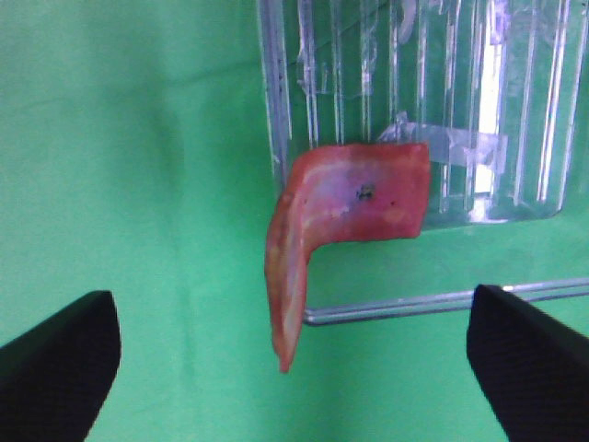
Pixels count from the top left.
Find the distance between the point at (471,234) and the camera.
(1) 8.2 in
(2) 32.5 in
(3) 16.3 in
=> 1
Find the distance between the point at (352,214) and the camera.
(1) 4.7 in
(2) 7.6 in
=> 2
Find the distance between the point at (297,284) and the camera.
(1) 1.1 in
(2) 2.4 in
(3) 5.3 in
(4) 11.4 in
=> 3
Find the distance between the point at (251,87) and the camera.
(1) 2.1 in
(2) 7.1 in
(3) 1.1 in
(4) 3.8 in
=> 2
